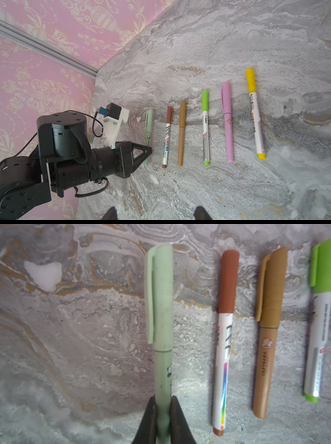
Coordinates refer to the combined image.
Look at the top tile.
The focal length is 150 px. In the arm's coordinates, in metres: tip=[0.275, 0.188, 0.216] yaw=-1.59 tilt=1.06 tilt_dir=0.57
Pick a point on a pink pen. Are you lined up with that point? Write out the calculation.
Pink pen: pixel (227, 124)
Spot straight below the gripper: (246, 197)
Gap right in the image ≈ -0.004 m
Gap up in the image ≈ 0.111 m
Image right, in the arm's axes = (cos(yaw), sin(yaw)) = (cos(-1.59), sin(-1.59)) = (-0.019, -1.000)
Image up, in the arm's axes = (-sin(yaw), cos(yaw)) = (1.000, -0.019)
Move = gap right * image right + gap up * image up = -0.004 * (-0.019, -1.000) + 0.111 * (1.000, -0.019) = (0.111, 0.002) m
New position = tip + move = (0.275, 0.188) + (0.111, 0.002) = (0.386, 0.190) m
Length of the move = sqrt(0.111^2 + 0.002^2) = 0.111 m
Lined up (within 0.02 m)? 0.111 >= 0.02, so no
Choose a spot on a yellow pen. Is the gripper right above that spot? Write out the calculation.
Yellow pen: pixel (255, 115)
Spot straight below the gripper: (246, 197)
Gap right in the image ≈ 0.038 m
Gap up in the image ≈ 0.113 m
Image right, in the arm's axes = (cos(yaw), sin(yaw)) = (cos(-1.59), sin(-1.59)) = (-0.019, -1.000)
Image up, in the arm's axes = (-sin(yaw), cos(yaw)) = (1.000, -0.019)
Move = gap right * image right + gap up * image up = 0.038 * (-0.019, -1.000) + 0.113 * (1.000, -0.019) = (0.112, -0.040) m
New position = tip + move = (0.275, 0.188) + (0.112, -0.040) = (0.387, 0.148) m
Length of the move = sqrt(0.112^2 + (-0.040)^2) = 0.119 m
Lined up (within 0.02 m)? 0.119 >= 0.02, so no
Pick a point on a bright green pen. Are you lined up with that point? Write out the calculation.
Bright green pen: pixel (205, 128)
Spot straight below the gripper: (246, 197)
Gap right in the image ≈ -0.045 m
Gap up in the image ≈ 0.114 m
Image right, in the arm's axes = (cos(yaw), sin(yaw)) = (cos(-1.59), sin(-1.59)) = (-0.019, -1.000)
Image up, in the arm's axes = (-sin(yaw), cos(yaw)) = (1.000, -0.019)
Move = gap right * image right + gap up * image up = -0.045 * (-0.019, -1.000) + 0.114 * (1.000, -0.019) = (0.115, 0.043) m
New position = tip + move = (0.275, 0.188) + (0.115, 0.043) = (0.390, 0.231) m
Length of the move = sqrt(0.115^2 + 0.043^2) = 0.123 m
Lined up (within 0.02 m)? 0.123 >= 0.02, so no
